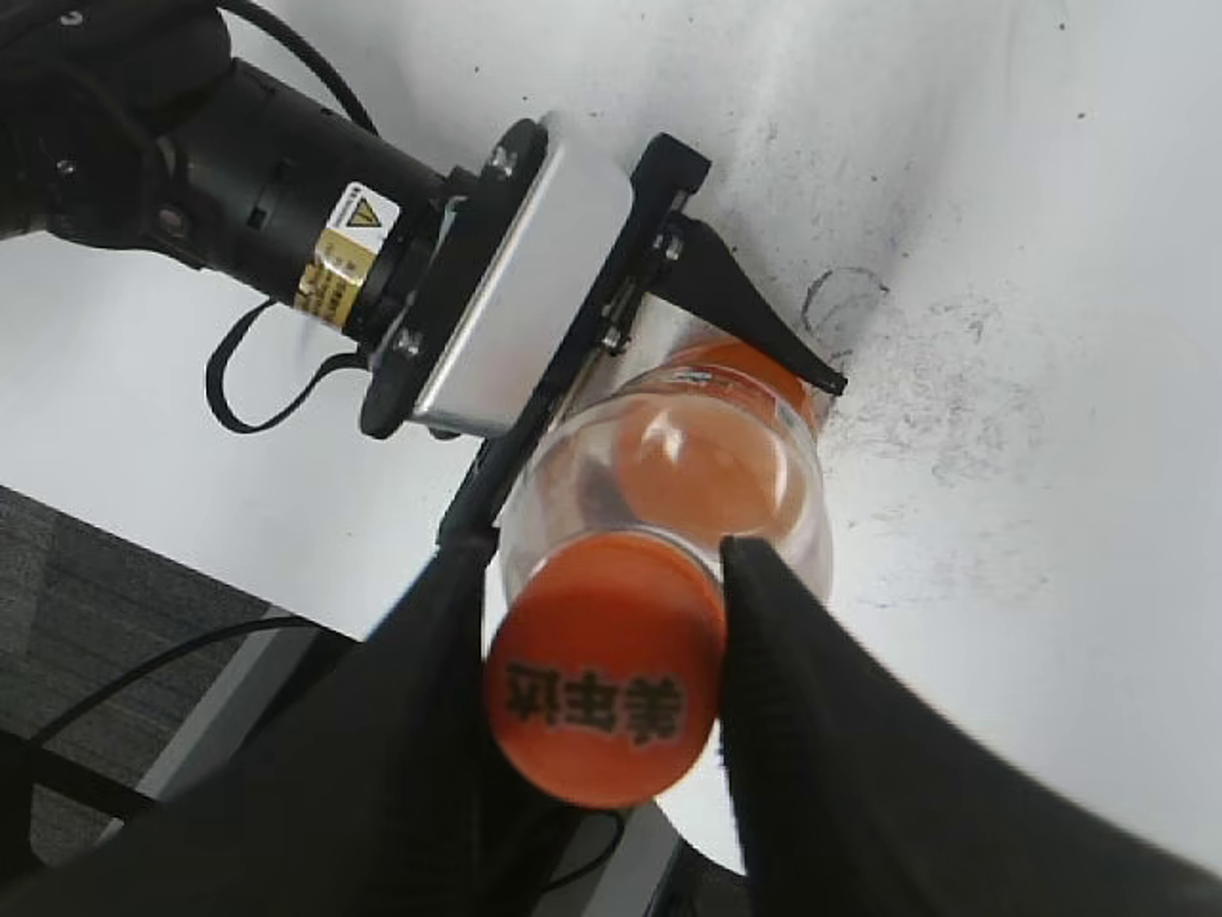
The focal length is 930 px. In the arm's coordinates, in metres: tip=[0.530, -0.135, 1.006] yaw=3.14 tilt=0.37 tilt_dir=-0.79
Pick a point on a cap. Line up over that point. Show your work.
Cap: at (604, 660)
Where the gripper would land: (606, 618)
Offset right in the picture ~ 0.003 m
Offset up in the picture ~ 0.001 m
Picture right, in the arm's axes = (cos(yaw), sin(yaw)) = (cos(3.14), sin(3.14)) = (-1.000, 0.002)
Picture up, in the arm's axes = (-sin(yaw), cos(yaw)) = (-0.002, -1.000)
Move = offset right * picture right + offset up * picture up = 0.003 * (-1.000, 0.002) + 0.001 * (-0.002, -1.000) = (-0.003, -0.001) m
Target = tip + move = (0.530, -0.135) + (-0.003, -0.001) = (0.527, -0.136) m
Length of the move = sqrt((-0.003)**2 + (-0.001)**2) = 0.003 m
Lined up before moving (within 0.02 m)? 0.003 < 0.02, so yes
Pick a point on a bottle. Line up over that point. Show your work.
Bottle: at (694, 457)
Where the gripper would land: (606, 618)
Offset right in the picture ~ 0.006 m
Offset up in the picture ~ 0.014 m
Picture right, in the arm's axes = (cos(yaw), sin(yaw)) = (cos(3.14), sin(3.14)) = (-1.000, 0.002)
Picture up, in the arm's axes = (-sin(yaw), cos(yaw)) = (-0.002, -1.000)
Move = offset right * picture right + offset up * picture up = 0.006 * (-1.000, 0.002) + 0.014 * (-0.002, -1.000) = (-0.006, -0.014) m
Target = tip + move = (0.530, -0.135) + (-0.006, -0.014) = (0.524, -0.149) m
Length of the move = sqrt((-0.006)**2 + (-0.014)**2) = 0.015 m
Lined up before moving (within 0.02 m)? 0.015 < 0.02, so yes
